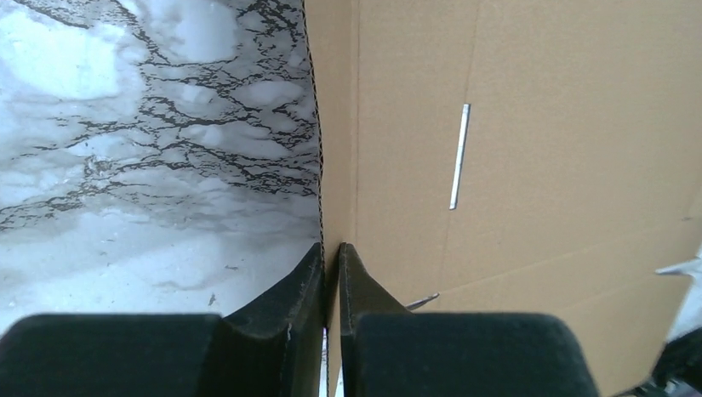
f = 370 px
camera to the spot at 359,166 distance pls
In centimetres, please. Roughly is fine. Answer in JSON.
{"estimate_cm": 17}
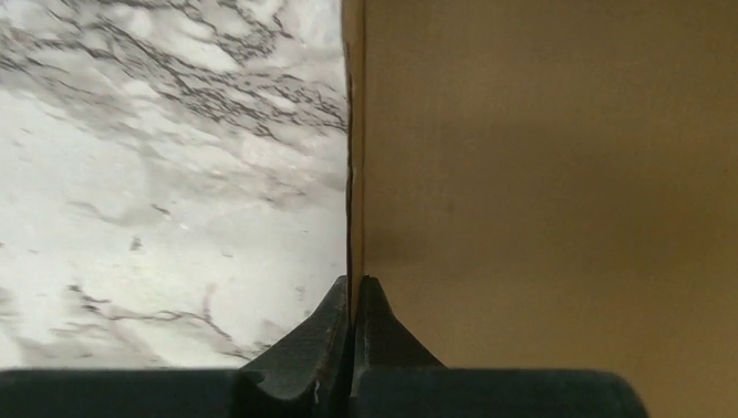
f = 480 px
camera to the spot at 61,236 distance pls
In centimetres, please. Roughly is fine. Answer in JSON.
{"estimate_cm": 18}
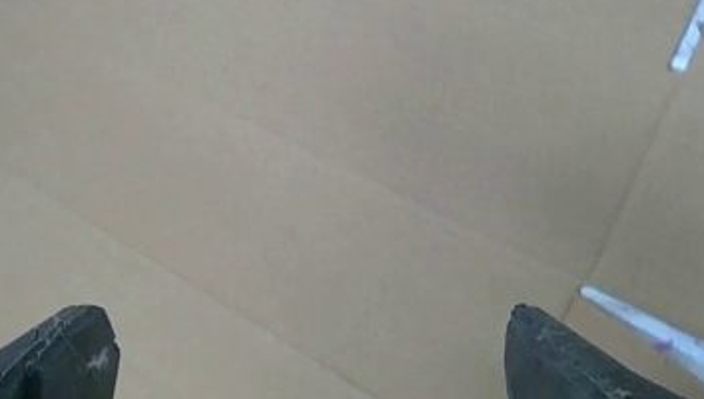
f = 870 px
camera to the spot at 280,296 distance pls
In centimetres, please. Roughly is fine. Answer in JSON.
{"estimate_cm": 28}
